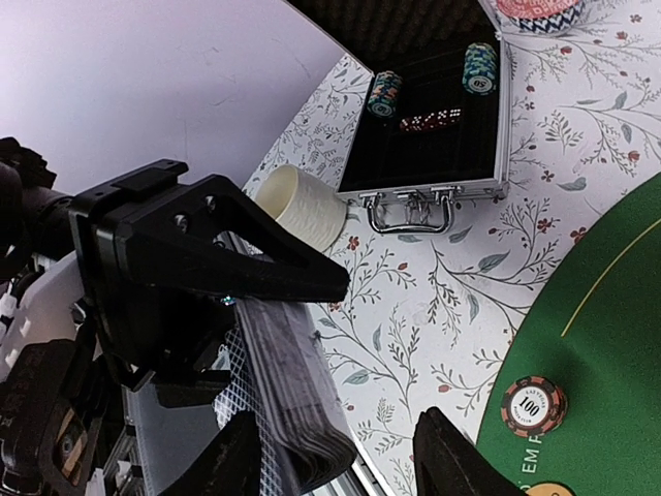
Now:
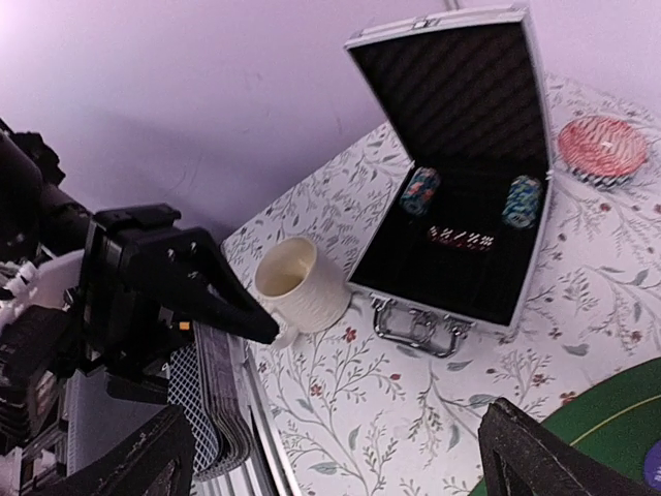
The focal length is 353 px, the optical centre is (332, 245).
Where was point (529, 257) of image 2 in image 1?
[498, 112]
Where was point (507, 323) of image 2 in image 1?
[491, 175]
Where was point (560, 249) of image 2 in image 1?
[531, 99]
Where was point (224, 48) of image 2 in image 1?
[174, 35]
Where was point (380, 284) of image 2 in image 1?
[365, 184]
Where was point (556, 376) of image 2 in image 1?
[560, 217]
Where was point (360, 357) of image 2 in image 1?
[367, 259]
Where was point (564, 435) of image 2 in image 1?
[586, 274]
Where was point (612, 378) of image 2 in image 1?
[621, 203]
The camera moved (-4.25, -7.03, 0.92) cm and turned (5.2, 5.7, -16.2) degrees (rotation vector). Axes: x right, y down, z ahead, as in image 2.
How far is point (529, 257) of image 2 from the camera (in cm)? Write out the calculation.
In image 1: (498, 112)
Lens distortion: too large to triangulate
Depth by eye ≈ 33.0 cm
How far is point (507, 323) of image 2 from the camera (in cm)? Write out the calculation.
In image 1: (491, 175)
Lens distortion: too large to triangulate
Depth by eye ≈ 29.6 cm
